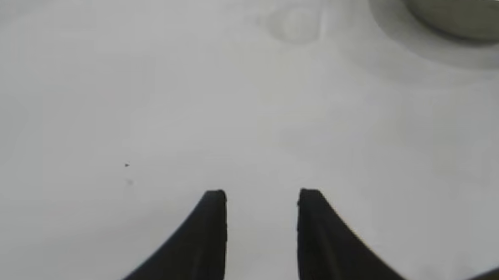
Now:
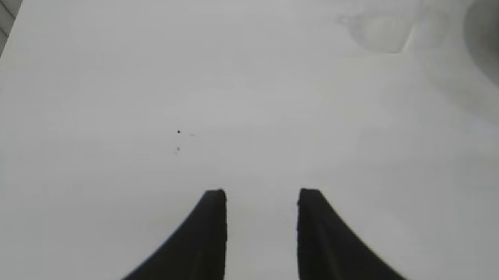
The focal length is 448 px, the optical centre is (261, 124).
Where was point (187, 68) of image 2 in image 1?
[119, 99]
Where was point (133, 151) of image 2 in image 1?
[84, 195]
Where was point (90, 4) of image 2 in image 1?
[2, 58]
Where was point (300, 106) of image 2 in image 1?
[238, 111]
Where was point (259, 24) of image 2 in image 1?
[181, 41]
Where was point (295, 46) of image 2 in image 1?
[220, 54]
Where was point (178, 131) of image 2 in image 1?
[126, 165]
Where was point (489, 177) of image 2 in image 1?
[420, 134]
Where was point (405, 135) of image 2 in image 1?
[340, 115]
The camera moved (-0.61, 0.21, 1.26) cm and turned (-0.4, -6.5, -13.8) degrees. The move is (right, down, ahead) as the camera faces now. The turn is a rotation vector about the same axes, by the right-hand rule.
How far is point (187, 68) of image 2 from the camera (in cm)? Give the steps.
Match in image 1: (119, 99)
Lens distortion: small
With the camera's turn undone = (119, 99) rotated by (0.4, 6.5, 13.8) degrees = (183, 70)
Parallax in x = 183 − 187 = -4 px, too small to triangulate
Estimated depth ≈ 47.8 cm
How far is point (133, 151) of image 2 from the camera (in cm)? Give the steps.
Match in image 1: (84, 195)
Lens distortion: small
With the camera's turn undone = (84, 195) rotated by (0.4, 6.5, 13.8) degrees = (129, 153)
Parallax in x = 129 − 133 = -4 px, too small to triangulate
Estimated depth ≈ 41.9 cm
